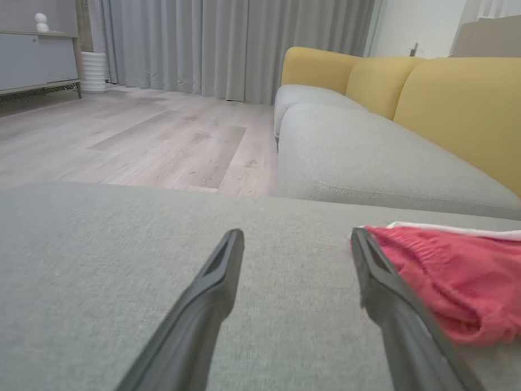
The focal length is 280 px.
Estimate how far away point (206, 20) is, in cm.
303.2
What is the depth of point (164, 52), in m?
3.168
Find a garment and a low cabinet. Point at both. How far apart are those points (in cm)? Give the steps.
Garment: at (504, 281), depth: about 21.1 cm
Low cabinet: at (3, 62), depth: about 156.4 cm
Difference in the image plane: about 219.3 cm
Depth difference = 156.4 - 21.1 = 135.3 cm
Distance = sqrt(difference in the image plane^2 + depth difference^2) = sqrt(219.3^2 + 135.3^2) = 257.7 cm
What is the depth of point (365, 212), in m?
0.366
